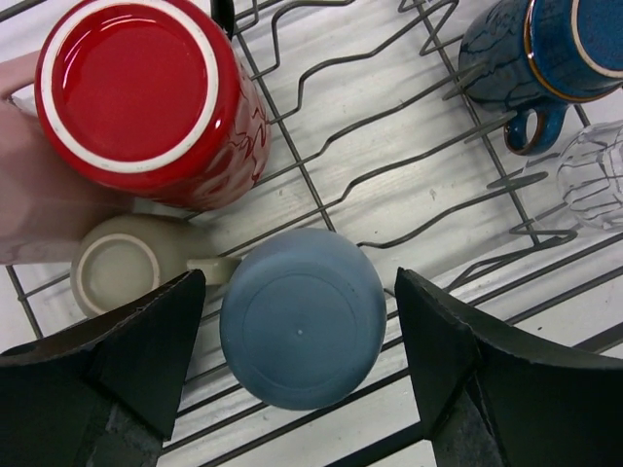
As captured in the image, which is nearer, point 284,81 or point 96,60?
point 96,60

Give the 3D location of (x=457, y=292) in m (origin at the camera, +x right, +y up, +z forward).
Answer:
(0.092, -0.037, 0.251)

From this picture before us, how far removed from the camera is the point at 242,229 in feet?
0.831

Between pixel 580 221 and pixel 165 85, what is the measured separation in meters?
0.213

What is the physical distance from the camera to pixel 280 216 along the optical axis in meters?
0.253

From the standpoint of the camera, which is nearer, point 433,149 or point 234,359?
point 234,359

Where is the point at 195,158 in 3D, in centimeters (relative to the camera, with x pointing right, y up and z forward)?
(-4.8, 3.1, 14.9)

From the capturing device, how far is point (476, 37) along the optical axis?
20.9cm

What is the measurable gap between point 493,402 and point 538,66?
15.8 cm

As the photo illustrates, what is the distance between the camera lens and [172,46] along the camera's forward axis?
147 mm

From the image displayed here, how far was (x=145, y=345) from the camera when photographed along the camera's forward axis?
0.348ft

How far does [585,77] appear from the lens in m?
0.161

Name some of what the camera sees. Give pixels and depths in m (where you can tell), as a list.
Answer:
- clear glass [594,175]
- upturned red mug [136,92]: 0.148 m
- light-blue tumbler [297,316]: 0.122 m
- small beige cup [115,274]: 0.179 m
- pink cup [29,195]: 0.151 m
- dark blue cup [545,49]: 0.163 m

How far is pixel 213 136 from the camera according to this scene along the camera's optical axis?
149 mm

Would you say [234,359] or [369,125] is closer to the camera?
[234,359]

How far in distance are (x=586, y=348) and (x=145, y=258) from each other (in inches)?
10.86

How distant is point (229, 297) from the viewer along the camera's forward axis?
5.02 inches
